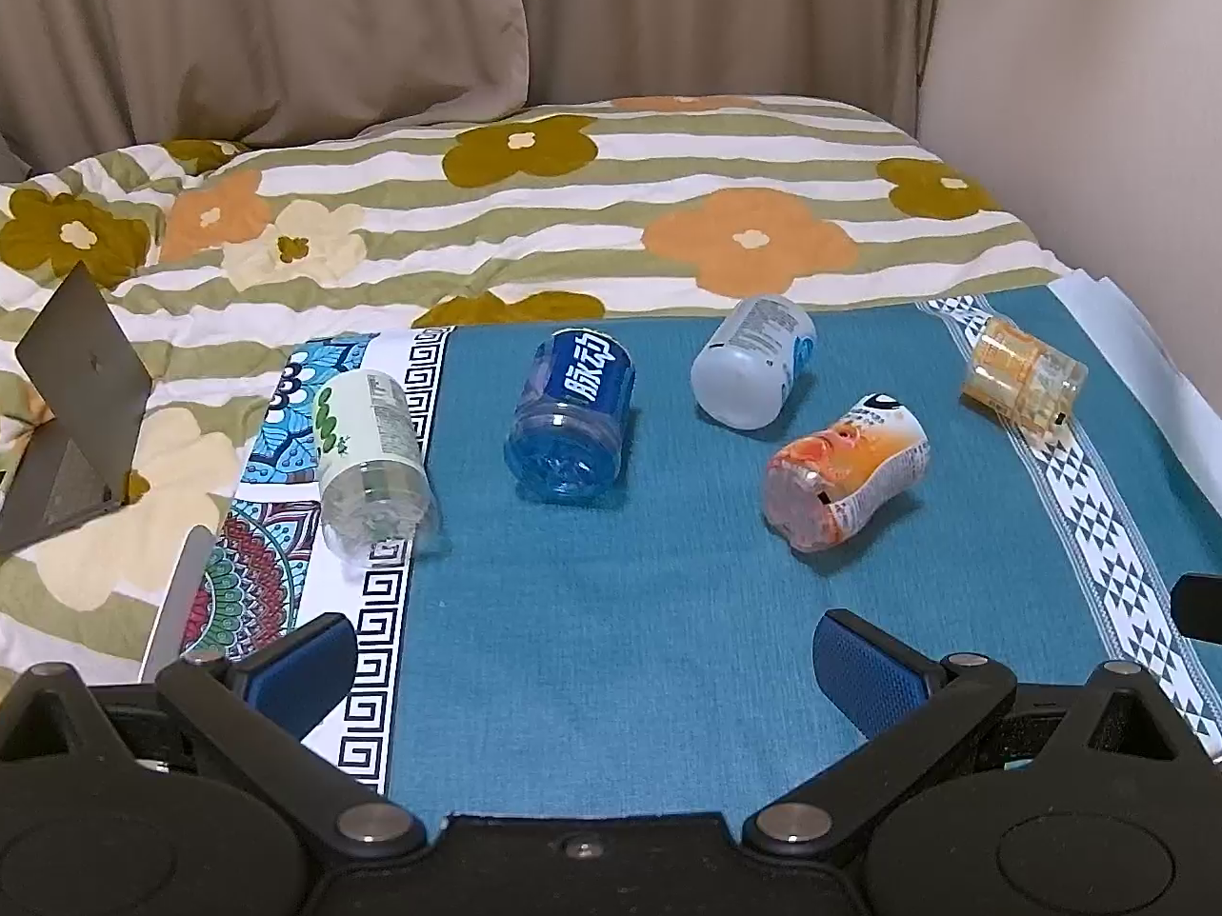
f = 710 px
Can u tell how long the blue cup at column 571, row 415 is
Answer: 10.4 centimetres
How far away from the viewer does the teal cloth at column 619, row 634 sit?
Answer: 35.5 centimetres
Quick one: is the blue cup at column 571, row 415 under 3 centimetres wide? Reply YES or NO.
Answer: NO
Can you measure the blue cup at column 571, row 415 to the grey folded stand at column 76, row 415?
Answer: 58.2 centimetres
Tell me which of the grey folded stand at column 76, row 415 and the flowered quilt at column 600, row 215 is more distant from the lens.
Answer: the flowered quilt
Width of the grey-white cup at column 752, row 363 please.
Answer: 5.8 centimetres
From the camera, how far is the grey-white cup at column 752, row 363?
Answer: 40.4 centimetres
